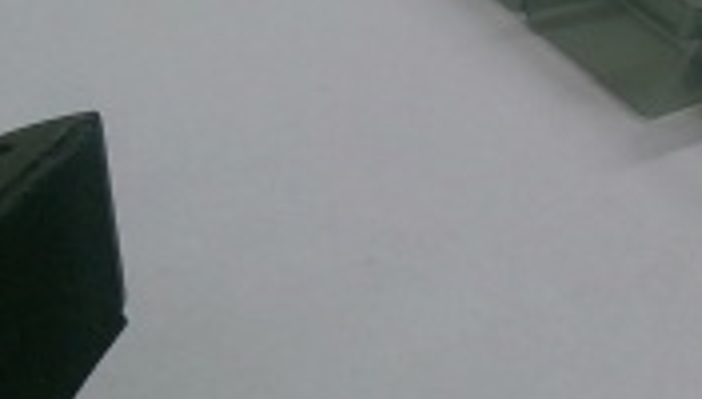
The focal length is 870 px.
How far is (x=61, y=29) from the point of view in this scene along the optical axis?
25.5cm

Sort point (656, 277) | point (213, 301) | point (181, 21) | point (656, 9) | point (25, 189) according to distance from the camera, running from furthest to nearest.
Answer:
point (181, 21), point (656, 9), point (656, 277), point (213, 301), point (25, 189)

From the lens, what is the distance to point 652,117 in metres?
0.26

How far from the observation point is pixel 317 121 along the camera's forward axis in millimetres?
239

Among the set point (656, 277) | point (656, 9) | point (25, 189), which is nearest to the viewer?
point (25, 189)

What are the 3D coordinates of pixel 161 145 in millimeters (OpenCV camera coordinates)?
(-47, -14, 224)

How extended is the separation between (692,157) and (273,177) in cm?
12.4

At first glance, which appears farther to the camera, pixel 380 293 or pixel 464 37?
pixel 464 37

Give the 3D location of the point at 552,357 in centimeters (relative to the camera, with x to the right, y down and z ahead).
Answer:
(4.4, 3.4, 18.8)

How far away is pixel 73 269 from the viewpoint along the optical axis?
88 millimetres

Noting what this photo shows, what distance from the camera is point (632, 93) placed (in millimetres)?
260

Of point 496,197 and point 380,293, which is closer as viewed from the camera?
point 380,293

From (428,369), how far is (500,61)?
4.90 inches

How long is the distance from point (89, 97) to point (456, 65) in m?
0.11

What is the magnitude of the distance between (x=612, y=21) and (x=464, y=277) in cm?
10.6

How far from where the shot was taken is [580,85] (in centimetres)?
26.8

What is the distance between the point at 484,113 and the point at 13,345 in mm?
189

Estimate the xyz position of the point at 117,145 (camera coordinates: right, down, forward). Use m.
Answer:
(-0.057, -0.014, 0.222)

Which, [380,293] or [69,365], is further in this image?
[380,293]

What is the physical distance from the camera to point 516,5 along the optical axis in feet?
0.96

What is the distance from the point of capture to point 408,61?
266 mm

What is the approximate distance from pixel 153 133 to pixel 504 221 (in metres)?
0.09

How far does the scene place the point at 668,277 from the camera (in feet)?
0.69
